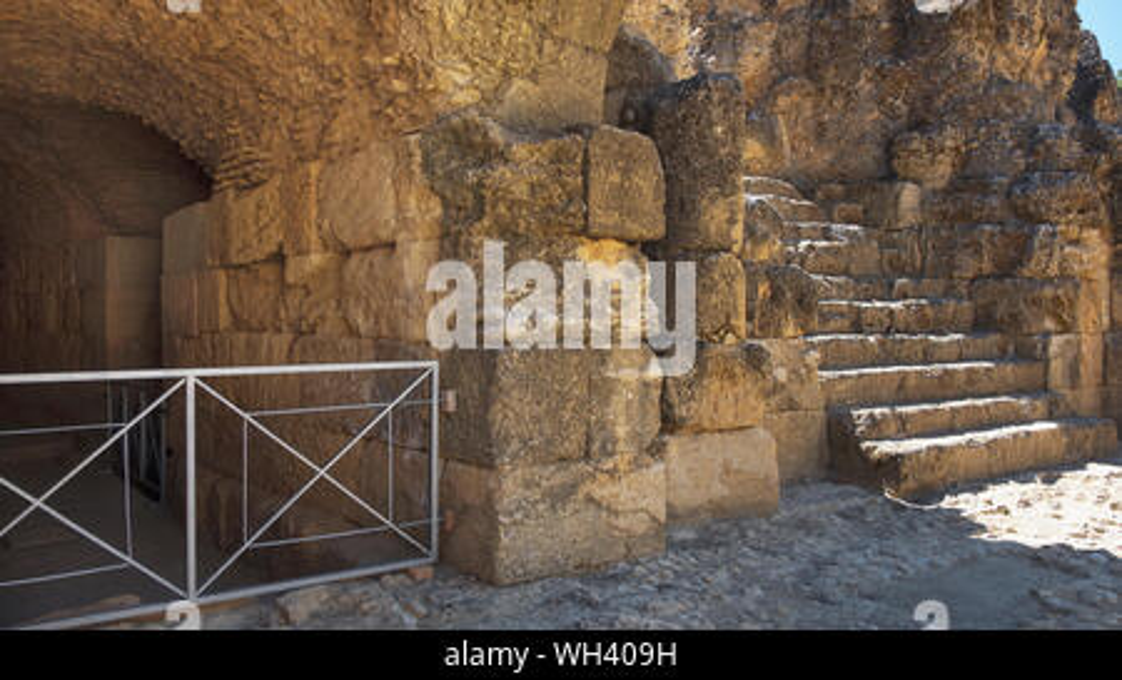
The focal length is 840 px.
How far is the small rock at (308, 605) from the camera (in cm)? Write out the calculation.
Opposite edges: (279, 611), (332, 594)
True size ~ 20.2 cm
Size in pixels = sqrt((332 - 279)**2 + (611 - 594)**2) = 56 px
Depth = focal length * true size / size in pixels = 840 * 20.2 / 56 = 303.0 cm
